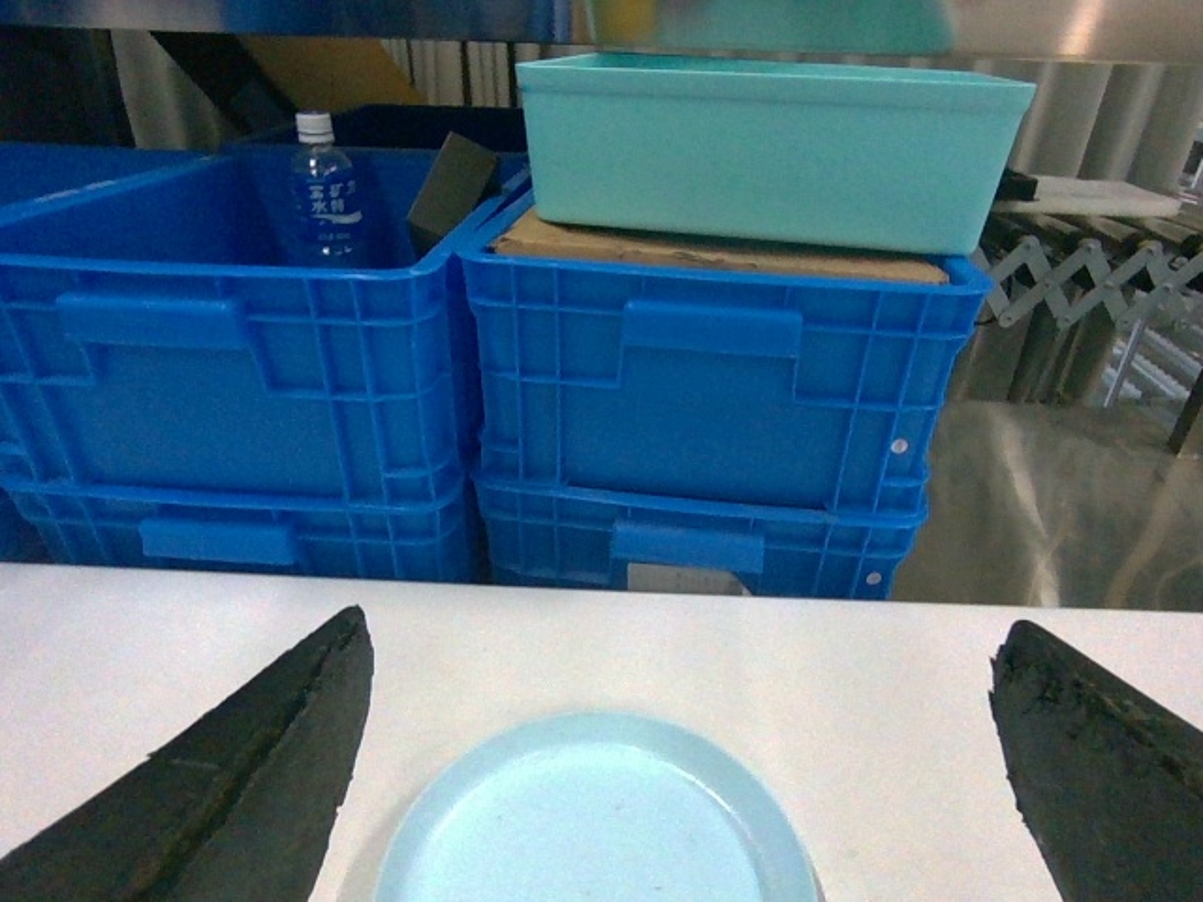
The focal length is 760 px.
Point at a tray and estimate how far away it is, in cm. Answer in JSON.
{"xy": [598, 814], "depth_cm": 35.6}
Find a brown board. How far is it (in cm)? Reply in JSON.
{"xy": [715, 250], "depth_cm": 48.3}
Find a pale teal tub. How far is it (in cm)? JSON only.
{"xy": [771, 141], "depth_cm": 45.8}
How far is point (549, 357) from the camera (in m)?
0.466
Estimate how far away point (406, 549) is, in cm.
50.4
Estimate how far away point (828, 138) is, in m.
0.451
